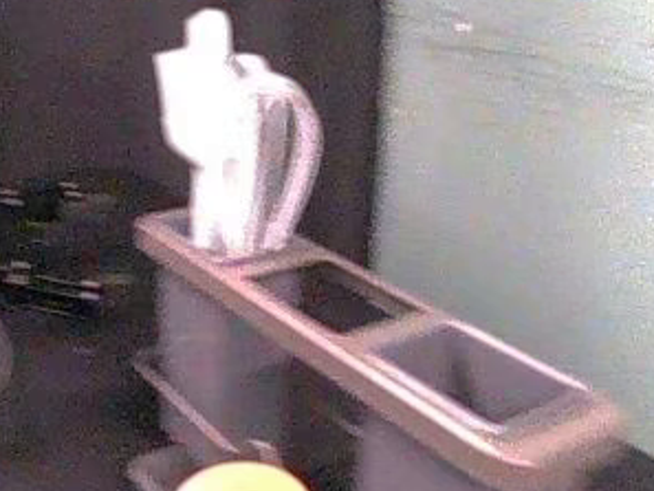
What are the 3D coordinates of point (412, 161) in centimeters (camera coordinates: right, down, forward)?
(9.8, -9.9, 104.6)

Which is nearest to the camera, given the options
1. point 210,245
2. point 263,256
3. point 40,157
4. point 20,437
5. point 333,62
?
point 263,256

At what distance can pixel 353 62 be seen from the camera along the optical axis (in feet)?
3.342

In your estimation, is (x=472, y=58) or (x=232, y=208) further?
(x=472, y=58)

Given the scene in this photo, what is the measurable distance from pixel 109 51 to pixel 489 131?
0.420 meters

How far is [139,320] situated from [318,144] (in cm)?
45.5

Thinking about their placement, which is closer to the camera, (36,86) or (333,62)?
(36,86)

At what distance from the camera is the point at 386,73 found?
1047mm

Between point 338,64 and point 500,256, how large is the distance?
0.934 feet

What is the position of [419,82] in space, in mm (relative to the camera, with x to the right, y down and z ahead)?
(103, -187, 1015)

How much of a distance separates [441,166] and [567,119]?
6.67 inches

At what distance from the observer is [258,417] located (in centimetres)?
43.1

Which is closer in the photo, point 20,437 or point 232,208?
point 232,208

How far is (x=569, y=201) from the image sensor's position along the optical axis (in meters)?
0.907

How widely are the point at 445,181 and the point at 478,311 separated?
5.96 inches

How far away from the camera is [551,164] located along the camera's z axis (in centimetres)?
91.2

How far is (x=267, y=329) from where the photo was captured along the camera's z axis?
0.352 meters

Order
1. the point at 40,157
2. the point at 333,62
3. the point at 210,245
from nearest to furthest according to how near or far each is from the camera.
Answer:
the point at 210,245 < the point at 40,157 < the point at 333,62

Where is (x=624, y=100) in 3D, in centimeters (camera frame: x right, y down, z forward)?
(26.8, -13.4, 84.0)

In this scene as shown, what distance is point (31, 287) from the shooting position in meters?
0.482

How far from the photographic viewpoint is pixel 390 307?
36.9cm

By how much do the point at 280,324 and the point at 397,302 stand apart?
52 millimetres

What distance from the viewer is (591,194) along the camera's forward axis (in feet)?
2.908
